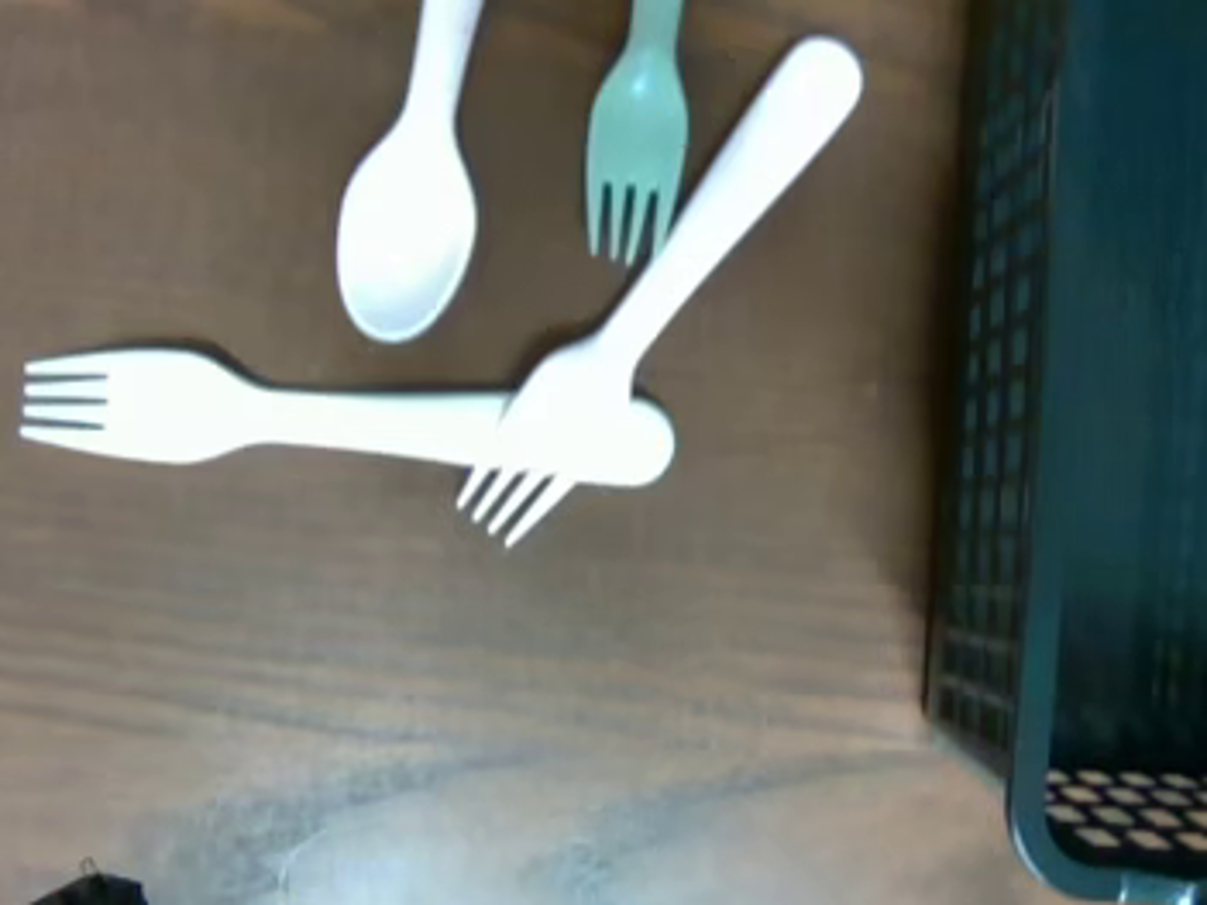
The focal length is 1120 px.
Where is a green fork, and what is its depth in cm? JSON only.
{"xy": [637, 125], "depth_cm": 28.8}
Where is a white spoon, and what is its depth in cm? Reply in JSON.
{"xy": [407, 218], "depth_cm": 27.7}
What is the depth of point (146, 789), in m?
0.278
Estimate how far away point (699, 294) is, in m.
0.298
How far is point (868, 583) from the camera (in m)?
0.305
